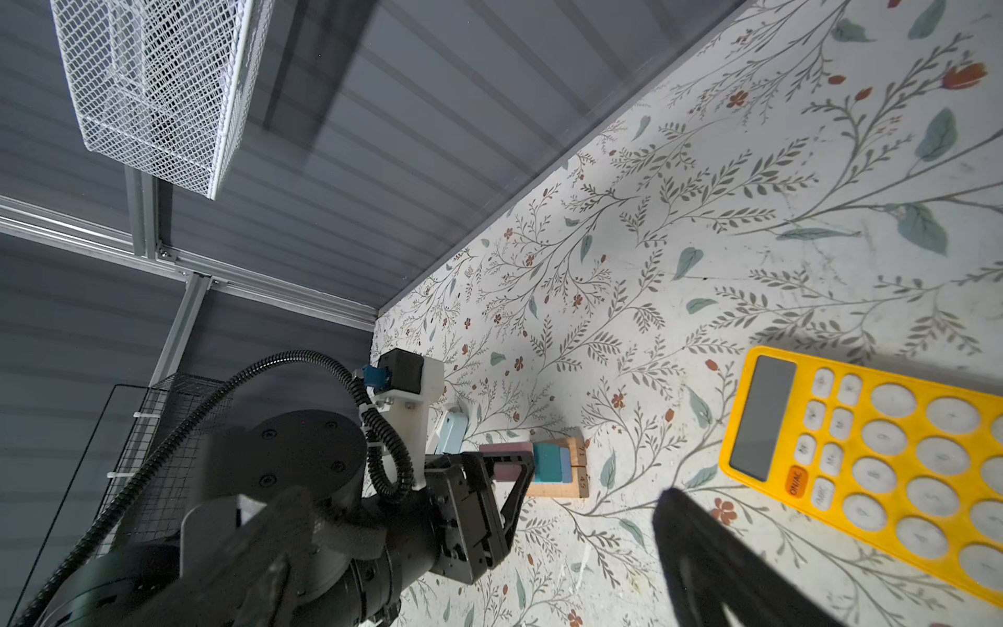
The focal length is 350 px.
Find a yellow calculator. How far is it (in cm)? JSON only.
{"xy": [875, 449], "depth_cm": 18.9}
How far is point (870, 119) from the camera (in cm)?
23.7
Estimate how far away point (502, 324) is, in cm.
49.1
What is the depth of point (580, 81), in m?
0.424
